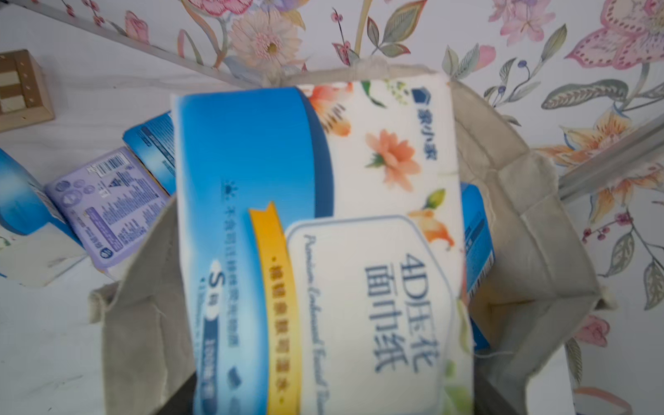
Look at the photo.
Roughly how far is the blue-and-white flowered tissue pack seen at (325, 242) from the surface at (541, 330) in the actual scene? No need to be exact.
Answer: 8 inches
whats closer to the camera the surface at (460, 364) or the surface at (541, 330)
Answer: The surface at (460, 364)
Compare the depth of the surface at (599, 62) and the surface at (213, 131). Which is farther?
Answer: The surface at (599, 62)
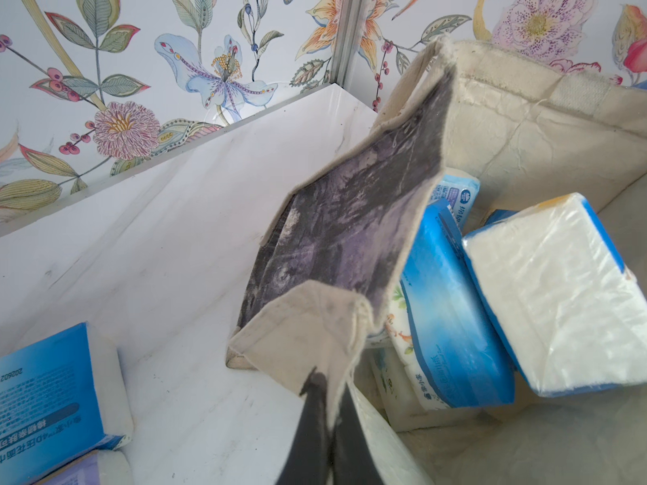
Roughly how far is the surface at (454, 332) from the white-faced pack seen at (563, 293) in the actual scene? No need to be exact.
Answer: 2 inches
whats closer to the camera the surface at (454, 332) or the white-faced pack seen at (563, 293)
Answer: The white-faced pack seen at (563, 293)
Compare the depth of the surface at (571, 393) and the surface at (639, 40). Which is farther?
Answer: The surface at (639, 40)
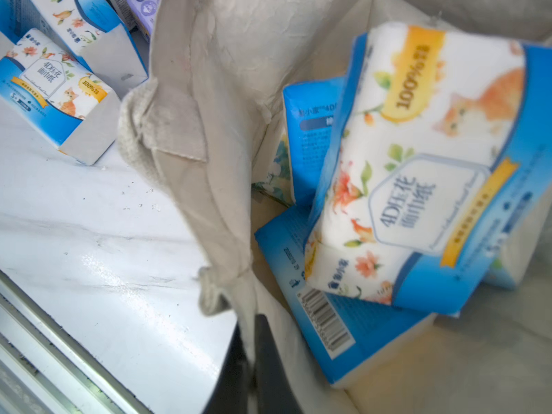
Roughly how far is the surface at (87, 301) from the cat-print pack seen at (422, 161) in the actual scene? No need to be exact.
Answer: 15 inches
whats closer to the camera the surface at (84, 280) or the cat-print pack seen at (422, 161)
Answer: The cat-print pack seen at (422, 161)
Compare the depth of the surface at (388, 143) and the surface at (87, 301). Which is farther?
Answer: The surface at (87, 301)
